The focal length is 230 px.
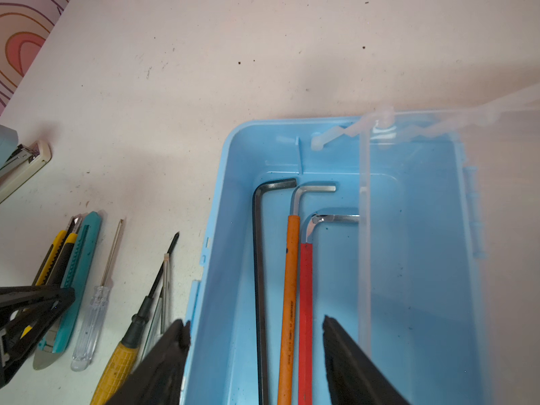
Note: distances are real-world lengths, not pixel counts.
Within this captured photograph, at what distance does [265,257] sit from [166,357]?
0.148 m

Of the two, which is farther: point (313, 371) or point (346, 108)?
point (346, 108)

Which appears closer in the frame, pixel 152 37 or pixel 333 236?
pixel 333 236

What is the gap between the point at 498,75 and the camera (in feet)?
0.755

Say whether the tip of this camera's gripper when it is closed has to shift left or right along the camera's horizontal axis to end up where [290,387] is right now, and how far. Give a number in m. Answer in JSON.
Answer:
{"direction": "right", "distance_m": 0.024}

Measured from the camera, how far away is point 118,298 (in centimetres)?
23.3

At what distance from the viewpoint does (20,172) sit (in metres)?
0.304

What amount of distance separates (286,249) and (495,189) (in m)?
0.174

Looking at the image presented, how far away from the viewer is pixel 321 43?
28.2cm

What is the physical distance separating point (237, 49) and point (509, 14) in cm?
28.9

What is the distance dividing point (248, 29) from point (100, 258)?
13.43 inches

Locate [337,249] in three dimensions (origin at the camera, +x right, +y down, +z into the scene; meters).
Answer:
(0.058, 0.039, 0.207)

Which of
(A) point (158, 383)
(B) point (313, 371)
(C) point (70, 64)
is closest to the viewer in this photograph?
(A) point (158, 383)

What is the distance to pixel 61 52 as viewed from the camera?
40.1 cm

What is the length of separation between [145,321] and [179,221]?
0.097 meters

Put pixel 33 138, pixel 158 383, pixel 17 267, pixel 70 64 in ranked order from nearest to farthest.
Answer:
pixel 158 383 < pixel 17 267 < pixel 33 138 < pixel 70 64

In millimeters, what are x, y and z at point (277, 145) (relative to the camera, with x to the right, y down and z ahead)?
(5, -46, 196)

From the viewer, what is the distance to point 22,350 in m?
0.173

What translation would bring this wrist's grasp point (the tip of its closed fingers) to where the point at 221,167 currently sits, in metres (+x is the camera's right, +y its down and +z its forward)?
(-0.029, -0.076, 0.081)

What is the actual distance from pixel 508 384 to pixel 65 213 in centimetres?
45.6

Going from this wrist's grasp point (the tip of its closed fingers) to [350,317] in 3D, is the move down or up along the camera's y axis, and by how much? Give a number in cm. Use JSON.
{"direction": "down", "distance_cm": 3.7}

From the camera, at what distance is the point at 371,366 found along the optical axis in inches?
2.72

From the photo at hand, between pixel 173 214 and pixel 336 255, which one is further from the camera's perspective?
pixel 173 214

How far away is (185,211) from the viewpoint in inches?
9.78

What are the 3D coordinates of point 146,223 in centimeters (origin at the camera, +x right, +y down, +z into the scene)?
(-14.5, 2.3, 25.3)

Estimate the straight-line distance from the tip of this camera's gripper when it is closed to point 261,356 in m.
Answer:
0.115

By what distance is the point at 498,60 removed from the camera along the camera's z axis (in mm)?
235
